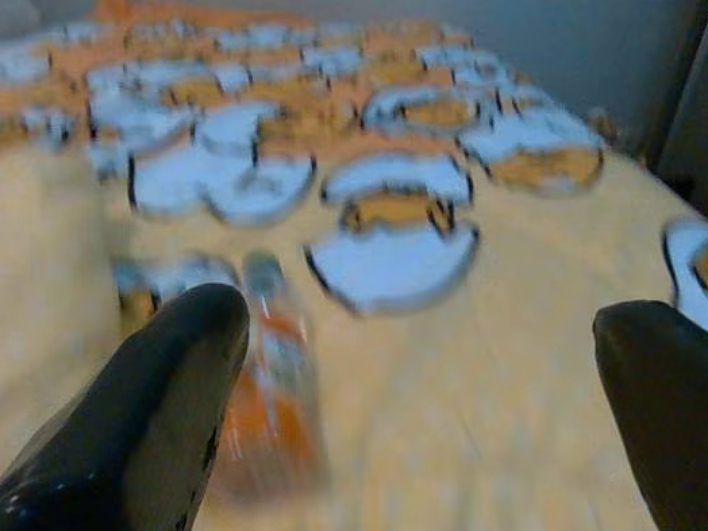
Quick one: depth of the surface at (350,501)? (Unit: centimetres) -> 26
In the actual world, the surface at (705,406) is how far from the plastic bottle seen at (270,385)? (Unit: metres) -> 0.22
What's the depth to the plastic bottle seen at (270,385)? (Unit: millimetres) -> 265
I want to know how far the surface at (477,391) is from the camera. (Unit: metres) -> 0.31
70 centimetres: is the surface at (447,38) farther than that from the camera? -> yes
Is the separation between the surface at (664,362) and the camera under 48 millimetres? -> no
